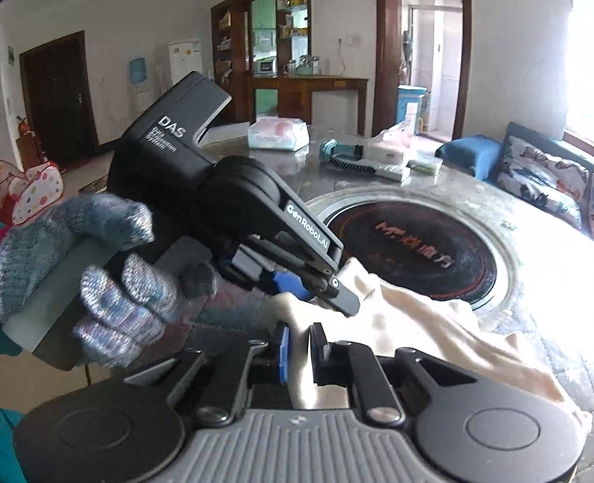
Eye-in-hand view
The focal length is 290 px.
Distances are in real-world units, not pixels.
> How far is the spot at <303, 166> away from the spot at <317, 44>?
2.73 metres
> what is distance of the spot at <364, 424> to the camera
0.05 metres
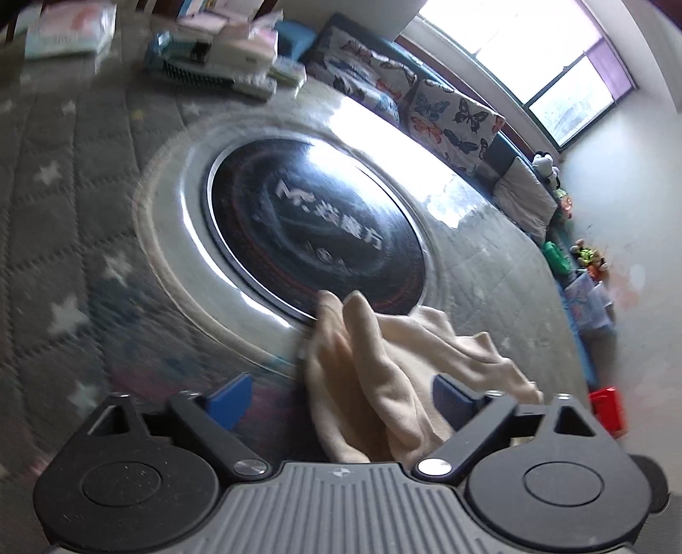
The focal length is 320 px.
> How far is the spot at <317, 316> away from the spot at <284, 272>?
0.04 metres
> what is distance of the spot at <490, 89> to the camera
2.08 metres
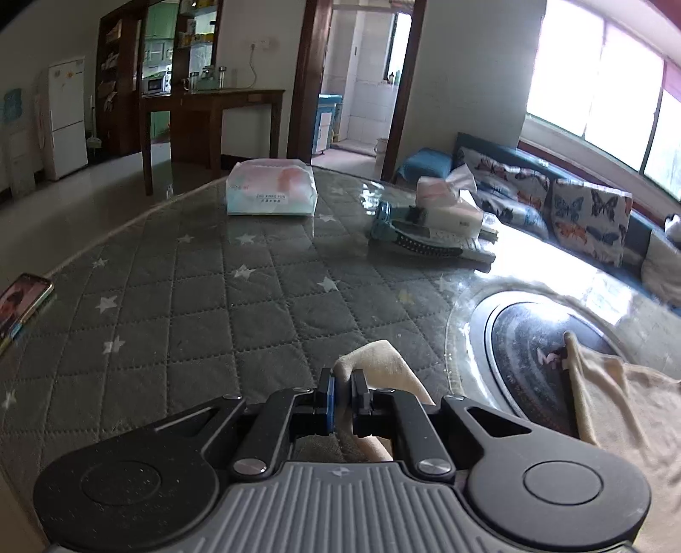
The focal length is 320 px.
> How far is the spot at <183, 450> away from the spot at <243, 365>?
0.17 metres
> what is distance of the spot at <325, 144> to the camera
3.34 metres
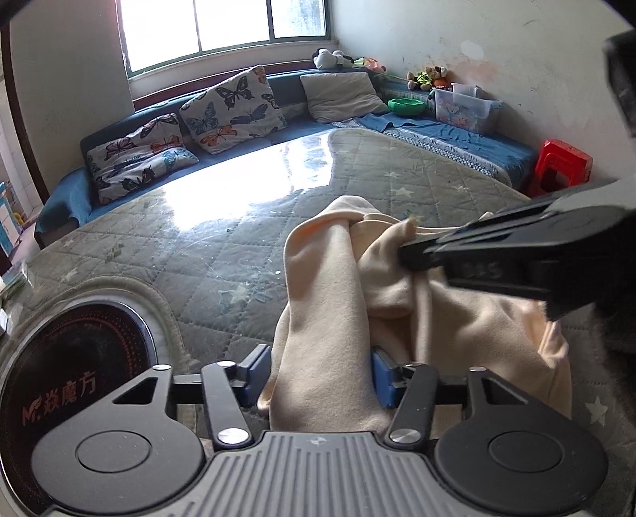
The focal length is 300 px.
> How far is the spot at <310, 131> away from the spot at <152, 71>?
1.54 metres
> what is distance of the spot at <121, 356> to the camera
0.20 metres
